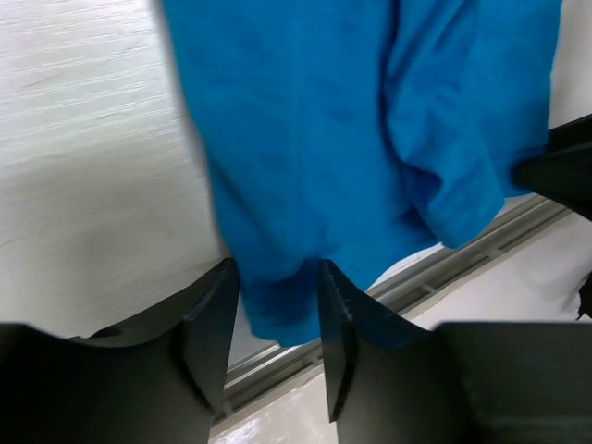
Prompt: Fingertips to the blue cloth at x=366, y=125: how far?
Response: I estimate 69 mm.

